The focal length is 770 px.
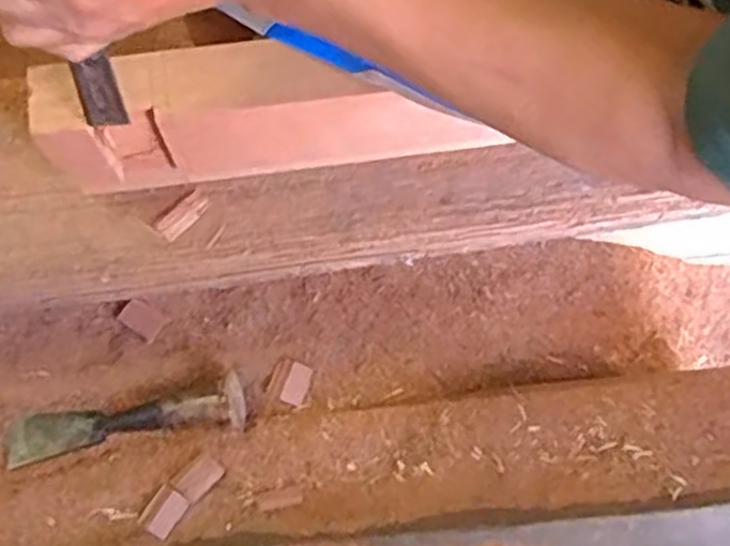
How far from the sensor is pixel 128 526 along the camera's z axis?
0.735 m

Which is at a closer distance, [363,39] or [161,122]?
[363,39]

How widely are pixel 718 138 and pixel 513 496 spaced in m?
0.529

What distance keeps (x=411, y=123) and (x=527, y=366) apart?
391mm

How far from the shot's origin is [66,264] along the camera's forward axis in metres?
0.643

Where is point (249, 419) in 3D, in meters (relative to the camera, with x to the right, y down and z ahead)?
(-0.120, 0.152, 0.802)

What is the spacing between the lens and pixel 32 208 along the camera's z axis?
655 mm

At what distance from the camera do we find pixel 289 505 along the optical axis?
75.3cm

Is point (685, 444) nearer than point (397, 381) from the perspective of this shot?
Yes

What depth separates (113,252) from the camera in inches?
25.37

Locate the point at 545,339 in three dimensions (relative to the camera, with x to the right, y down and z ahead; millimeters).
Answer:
(211, 78, 901)

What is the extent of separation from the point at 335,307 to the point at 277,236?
22.3cm

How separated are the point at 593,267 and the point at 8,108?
67.0 centimetres

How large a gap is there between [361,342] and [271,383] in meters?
0.110

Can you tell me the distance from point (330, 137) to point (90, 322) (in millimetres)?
378

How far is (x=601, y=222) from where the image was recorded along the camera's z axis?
682 mm

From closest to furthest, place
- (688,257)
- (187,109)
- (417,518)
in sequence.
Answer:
1. (187,109)
2. (417,518)
3. (688,257)

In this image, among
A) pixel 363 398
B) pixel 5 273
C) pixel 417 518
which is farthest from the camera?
pixel 363 398

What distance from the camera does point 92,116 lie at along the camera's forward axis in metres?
0.514

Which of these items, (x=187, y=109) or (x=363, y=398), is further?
(x=363, y=398)

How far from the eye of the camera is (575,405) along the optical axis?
0.808 m

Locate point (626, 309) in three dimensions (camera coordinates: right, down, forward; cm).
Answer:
(33.1, 4.7, 97.7)

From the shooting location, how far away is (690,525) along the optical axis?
0.713 meters
